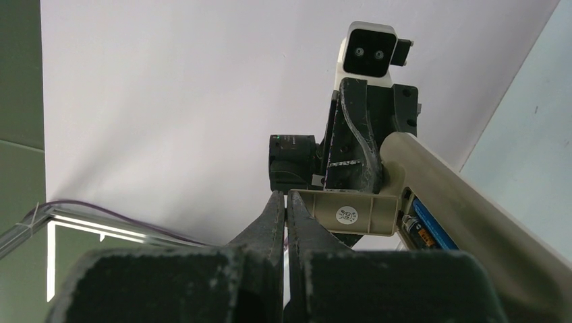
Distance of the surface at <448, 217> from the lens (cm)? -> 11.5 cm
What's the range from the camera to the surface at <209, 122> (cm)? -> 66.3 cm
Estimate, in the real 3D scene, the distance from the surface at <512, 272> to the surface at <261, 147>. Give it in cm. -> 61.8 cm
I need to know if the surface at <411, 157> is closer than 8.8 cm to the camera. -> no
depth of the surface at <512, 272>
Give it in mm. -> 86 mm
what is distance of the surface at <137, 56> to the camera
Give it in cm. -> 60.7 cm
